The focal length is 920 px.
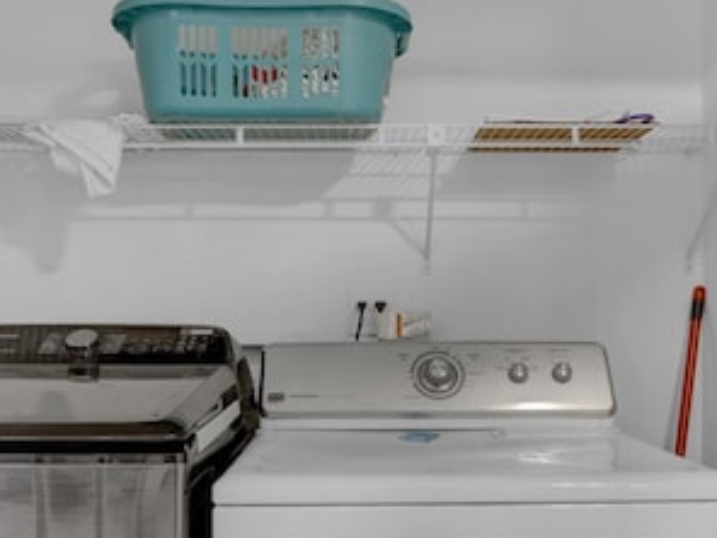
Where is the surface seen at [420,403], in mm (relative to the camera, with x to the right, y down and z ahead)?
(137, 296, 2002)

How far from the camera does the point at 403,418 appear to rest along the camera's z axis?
2010 mm

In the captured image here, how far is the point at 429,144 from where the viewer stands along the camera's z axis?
208cm

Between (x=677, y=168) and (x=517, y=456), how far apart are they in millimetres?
1196

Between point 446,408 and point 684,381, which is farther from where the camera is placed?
point 684,381

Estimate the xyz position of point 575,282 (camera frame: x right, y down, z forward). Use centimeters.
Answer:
(60, 4, 251)

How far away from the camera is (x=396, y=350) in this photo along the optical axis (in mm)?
2066

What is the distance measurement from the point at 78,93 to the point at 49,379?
3.23 ft

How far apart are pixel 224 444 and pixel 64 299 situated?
36.1 inches

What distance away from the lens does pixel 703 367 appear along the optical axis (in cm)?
248

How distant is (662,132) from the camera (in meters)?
2.37

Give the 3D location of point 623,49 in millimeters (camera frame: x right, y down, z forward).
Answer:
(737, -606, 2549)

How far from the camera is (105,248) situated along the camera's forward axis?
8.25 ft

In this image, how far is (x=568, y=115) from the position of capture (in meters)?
2.54

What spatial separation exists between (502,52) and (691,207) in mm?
679

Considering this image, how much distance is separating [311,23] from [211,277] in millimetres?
785

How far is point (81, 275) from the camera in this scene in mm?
2509

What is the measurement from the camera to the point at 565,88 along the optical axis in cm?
253

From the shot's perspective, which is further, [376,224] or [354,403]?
[376,224]

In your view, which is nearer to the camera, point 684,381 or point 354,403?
point 354,403

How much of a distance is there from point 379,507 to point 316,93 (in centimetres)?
97
